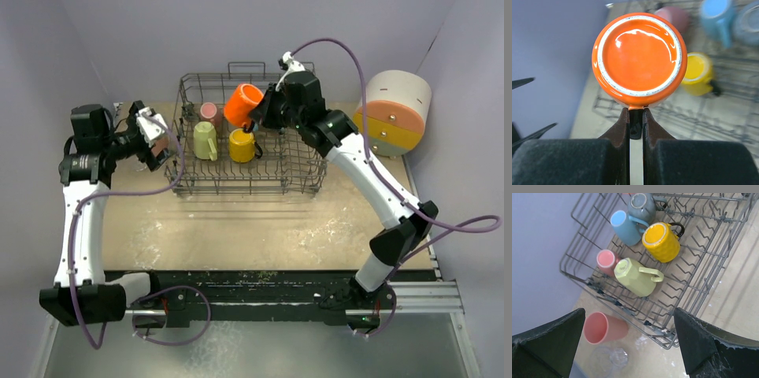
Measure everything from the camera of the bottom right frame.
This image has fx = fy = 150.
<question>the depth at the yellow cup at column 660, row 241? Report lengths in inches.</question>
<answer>The yellow cup at column 660, row 241 sits about 15.3 inches away.</answer>
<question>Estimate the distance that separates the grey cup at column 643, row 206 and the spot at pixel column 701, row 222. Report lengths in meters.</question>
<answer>It's about 0.195 meters.</answer>
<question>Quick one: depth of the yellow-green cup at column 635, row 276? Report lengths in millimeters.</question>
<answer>I'd say 387 millimeters.</answer>
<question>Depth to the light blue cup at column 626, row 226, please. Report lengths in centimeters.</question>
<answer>It's 46.7 centimeters away.</answer>
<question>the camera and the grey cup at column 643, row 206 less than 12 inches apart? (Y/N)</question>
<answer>N</answer>
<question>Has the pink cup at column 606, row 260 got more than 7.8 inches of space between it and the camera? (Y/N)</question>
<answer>Y</answer>
